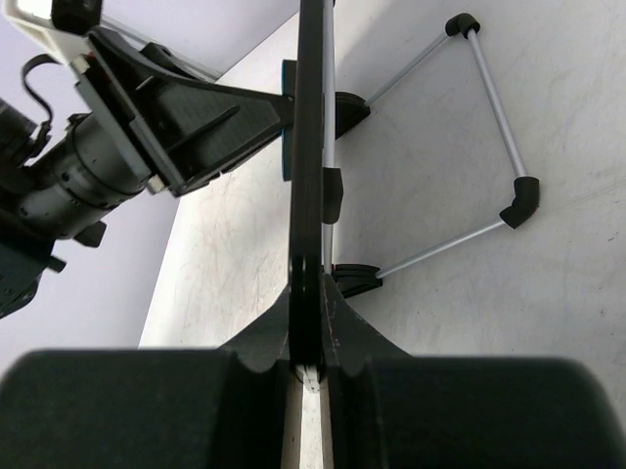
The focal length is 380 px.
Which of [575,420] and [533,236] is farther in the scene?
[533,236]

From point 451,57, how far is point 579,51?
0.085m

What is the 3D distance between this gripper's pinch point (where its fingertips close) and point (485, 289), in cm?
10.0

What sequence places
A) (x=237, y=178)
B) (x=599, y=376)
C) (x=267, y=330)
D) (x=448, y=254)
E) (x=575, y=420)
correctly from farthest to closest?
(x=237, y=178) → (x=448, y=254) → (x=599, y=376) → (x=267, y=330) → (x=575, y=420)

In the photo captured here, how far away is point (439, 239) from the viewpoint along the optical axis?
0.738 ft

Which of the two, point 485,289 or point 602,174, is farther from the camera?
point 485,289

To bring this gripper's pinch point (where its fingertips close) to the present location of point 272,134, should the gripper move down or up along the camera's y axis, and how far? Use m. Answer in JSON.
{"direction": "up", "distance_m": 0.081}

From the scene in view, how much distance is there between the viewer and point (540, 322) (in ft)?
0.554

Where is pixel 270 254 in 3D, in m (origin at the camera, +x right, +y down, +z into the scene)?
(-0.045, 0.015, 0.398)

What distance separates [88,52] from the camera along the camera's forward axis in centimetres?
22.6

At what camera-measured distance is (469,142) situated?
0.743 feet

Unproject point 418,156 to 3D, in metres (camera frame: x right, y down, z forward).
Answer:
(0.070, -0.056, 0.258)

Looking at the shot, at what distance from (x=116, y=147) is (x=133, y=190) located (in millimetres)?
38

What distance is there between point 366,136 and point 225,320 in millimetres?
269

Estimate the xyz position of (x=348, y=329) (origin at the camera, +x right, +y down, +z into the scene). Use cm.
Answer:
(0.8, 2.1, 9.1)

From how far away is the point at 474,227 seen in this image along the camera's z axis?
0.684ft

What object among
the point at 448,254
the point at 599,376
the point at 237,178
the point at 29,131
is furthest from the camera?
the point at 237,178

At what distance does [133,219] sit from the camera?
77.4 cm

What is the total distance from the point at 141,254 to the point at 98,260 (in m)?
0.079

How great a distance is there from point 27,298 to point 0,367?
0.547m

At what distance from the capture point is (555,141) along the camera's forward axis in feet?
0.605

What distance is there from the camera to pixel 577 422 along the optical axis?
0.098 feet

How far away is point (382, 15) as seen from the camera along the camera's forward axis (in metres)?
0.340

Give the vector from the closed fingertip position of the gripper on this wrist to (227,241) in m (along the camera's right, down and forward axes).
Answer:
(-0.114, -0.015, 0.357)

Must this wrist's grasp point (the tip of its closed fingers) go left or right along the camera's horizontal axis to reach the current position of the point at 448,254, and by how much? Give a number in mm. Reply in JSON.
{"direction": "right", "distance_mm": 78}
